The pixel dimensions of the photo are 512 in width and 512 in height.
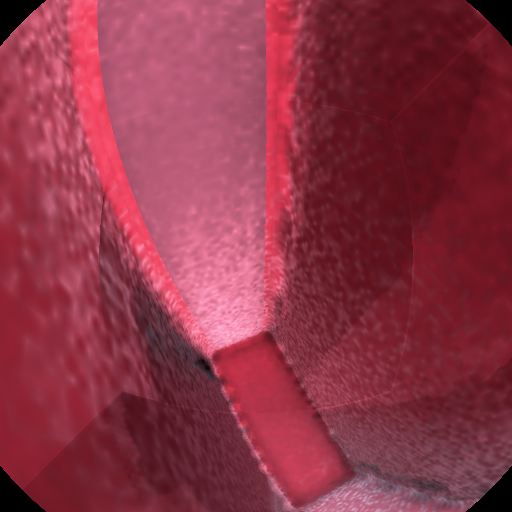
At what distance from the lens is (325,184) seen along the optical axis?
0.114 metres

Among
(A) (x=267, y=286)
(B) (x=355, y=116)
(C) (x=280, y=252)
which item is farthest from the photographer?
(A) (x=267, y=286)

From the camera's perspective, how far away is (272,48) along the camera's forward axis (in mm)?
78

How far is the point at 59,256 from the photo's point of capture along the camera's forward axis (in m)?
0.041

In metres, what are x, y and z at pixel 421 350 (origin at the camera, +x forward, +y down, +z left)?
(0.073, 0.052, -0.090)

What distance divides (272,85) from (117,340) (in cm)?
16.7

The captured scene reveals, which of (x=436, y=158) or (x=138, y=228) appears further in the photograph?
(x=138, y=228)

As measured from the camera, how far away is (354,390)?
0.146m

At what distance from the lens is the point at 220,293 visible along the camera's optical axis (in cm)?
23.0

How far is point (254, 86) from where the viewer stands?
0.316 feet

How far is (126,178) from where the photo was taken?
10.2cm

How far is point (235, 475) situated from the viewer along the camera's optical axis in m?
0.085

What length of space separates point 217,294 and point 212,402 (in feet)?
0.413

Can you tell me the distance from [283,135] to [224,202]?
69 mm

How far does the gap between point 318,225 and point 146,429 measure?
0.151 m

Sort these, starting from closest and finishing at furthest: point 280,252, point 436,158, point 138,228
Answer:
point 436,158, point 138,228, point 280,252

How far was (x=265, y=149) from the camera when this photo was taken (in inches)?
5.27

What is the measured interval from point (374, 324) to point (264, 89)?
17.0cm

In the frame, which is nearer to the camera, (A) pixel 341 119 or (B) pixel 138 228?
(A) pixel 341 119

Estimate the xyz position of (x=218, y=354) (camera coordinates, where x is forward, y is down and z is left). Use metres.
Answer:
(0.355, 0.193, 0.074)

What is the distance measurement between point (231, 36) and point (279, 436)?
0.481 metres

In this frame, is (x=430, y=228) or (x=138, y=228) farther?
(x=138, y=228)

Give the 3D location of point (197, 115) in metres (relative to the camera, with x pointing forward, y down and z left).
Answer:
(0.097, -0.086, 0.036)
